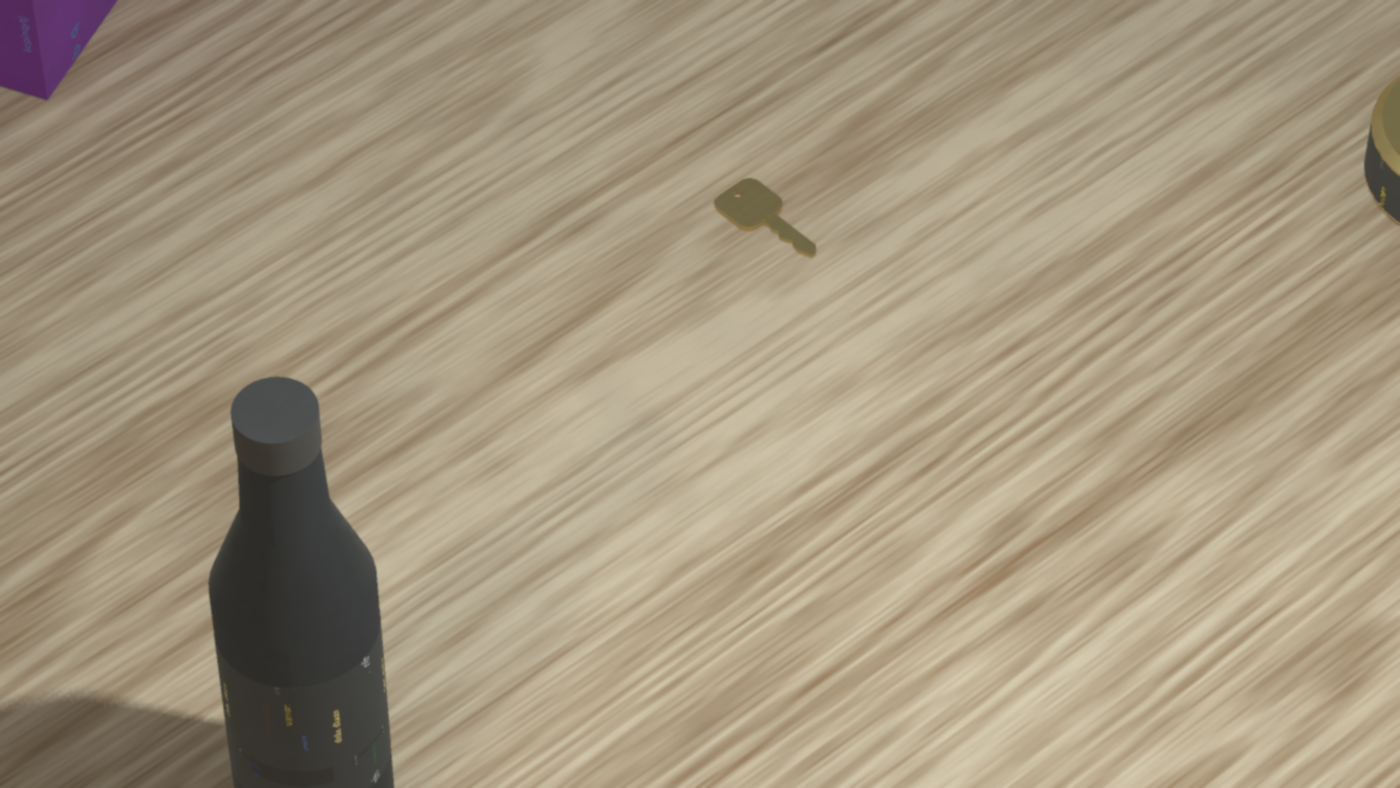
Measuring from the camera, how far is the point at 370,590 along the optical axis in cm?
155.3

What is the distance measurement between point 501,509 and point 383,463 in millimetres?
54

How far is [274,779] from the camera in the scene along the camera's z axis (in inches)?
63.04

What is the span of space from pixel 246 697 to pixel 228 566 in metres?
0.06

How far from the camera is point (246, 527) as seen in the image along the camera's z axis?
1522 mm

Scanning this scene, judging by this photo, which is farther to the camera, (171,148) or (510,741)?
(171,148)

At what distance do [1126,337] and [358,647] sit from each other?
1.360 ft

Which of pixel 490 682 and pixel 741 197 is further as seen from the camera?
pixel 741 197

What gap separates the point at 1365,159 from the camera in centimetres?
187.7

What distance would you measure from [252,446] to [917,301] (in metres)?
0.43

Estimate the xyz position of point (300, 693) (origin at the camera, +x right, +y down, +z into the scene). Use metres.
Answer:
(-0.142, 0.106, 1.560)

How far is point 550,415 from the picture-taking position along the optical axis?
1793mm

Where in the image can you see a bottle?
(296, 611)

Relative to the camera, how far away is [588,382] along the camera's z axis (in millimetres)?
1805

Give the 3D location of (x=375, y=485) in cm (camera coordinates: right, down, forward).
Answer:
(-13.1, 3.7, 176.9)

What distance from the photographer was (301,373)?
1808mm

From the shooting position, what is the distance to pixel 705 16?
1.95m
